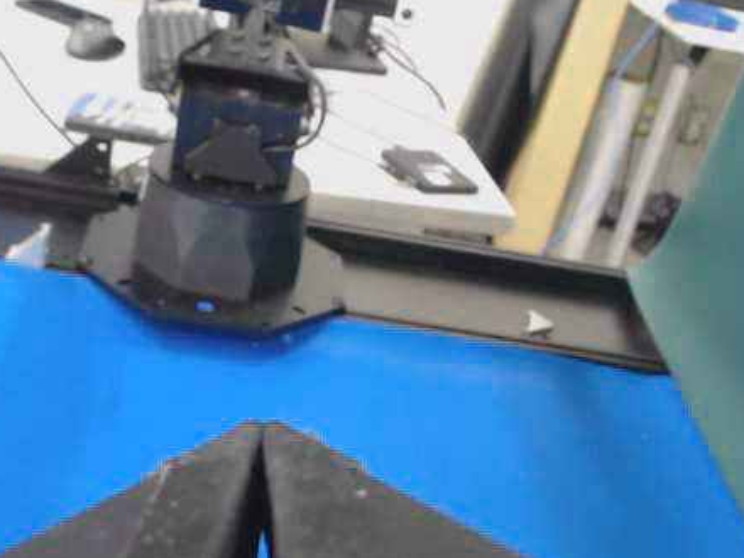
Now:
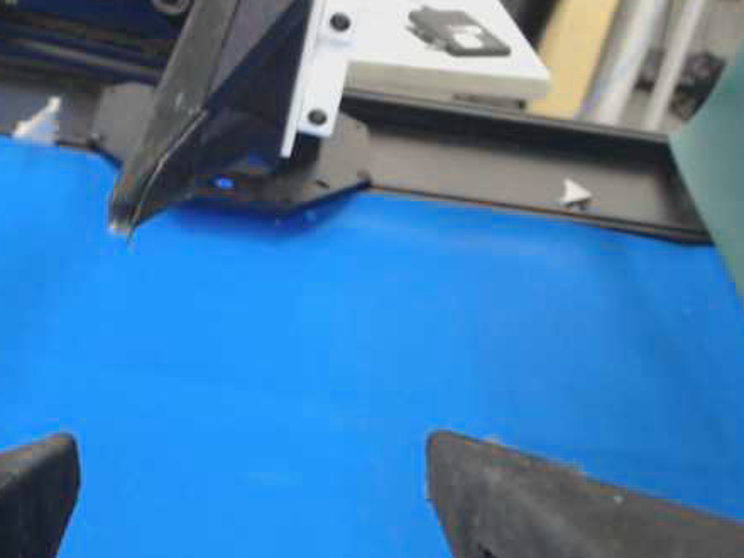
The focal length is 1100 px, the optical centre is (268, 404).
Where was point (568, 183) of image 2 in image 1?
[532, 314]
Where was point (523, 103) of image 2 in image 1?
[490, 238]
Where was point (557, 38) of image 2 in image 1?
[524, 174]
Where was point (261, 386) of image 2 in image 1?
hidden
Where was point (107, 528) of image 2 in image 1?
out of view
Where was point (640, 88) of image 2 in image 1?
[603, 225]
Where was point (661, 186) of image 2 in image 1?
[621, 319]
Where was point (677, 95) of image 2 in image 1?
[638, 232]
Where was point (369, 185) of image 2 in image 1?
[343, 311]
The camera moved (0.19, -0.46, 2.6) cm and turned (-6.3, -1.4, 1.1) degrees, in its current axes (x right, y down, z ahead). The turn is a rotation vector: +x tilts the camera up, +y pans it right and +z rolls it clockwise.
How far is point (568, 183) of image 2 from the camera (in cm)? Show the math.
In image 1: (532, 314)
Lens distortion: small
Corrected for the turn = (532, 314) rotated by (6.3, 1.4, -1.1) degrees = (562, 184)
Disparity in x = 562 − 568 = -6 px, too small to triangulate
Depth by eye ≈ 83.0 cm
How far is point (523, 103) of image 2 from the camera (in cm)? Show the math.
In image 1: (490, 238)
Lens distortion: small
Corrected for the turn = (490, 238) rotated by (6.3, 1.4, -1.1) degrees = (519, 106)
Disparity in x = 519 − 523 = -4 px, too small to triangulate
Depth by eye ≈ 120.8 cm
